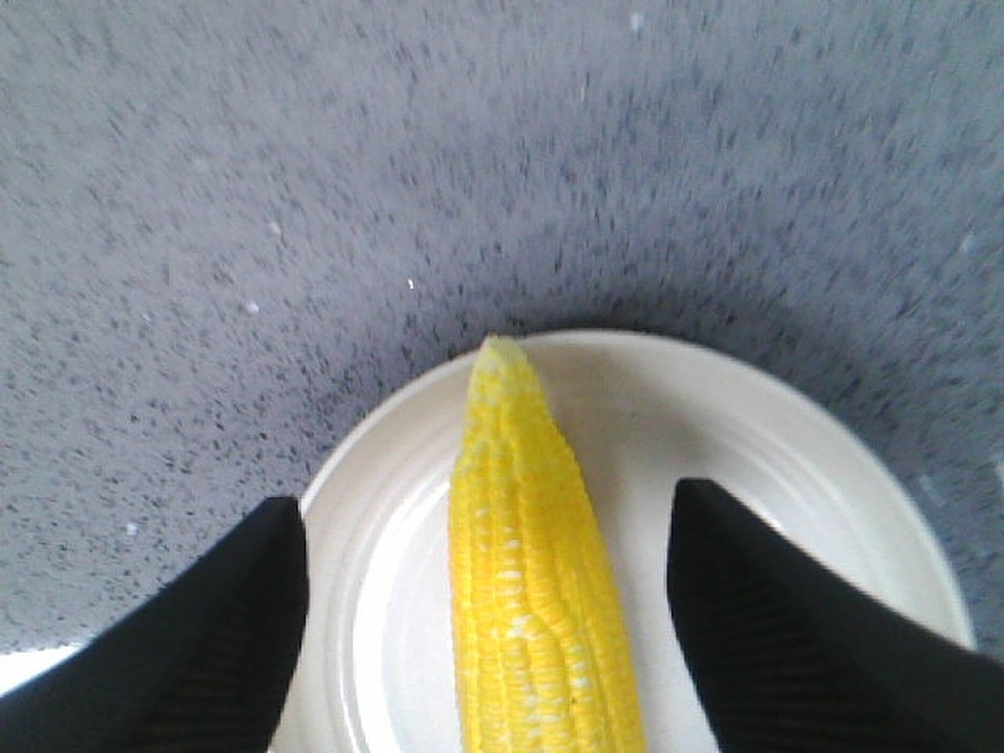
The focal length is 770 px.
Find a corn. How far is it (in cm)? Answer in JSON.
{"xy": [545, 675], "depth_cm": 19.1}
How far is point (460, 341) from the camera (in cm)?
25.5
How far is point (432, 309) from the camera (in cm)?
25.8
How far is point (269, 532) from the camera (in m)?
0.10
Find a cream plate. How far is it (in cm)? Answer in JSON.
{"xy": [653, 411], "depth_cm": 23.0}
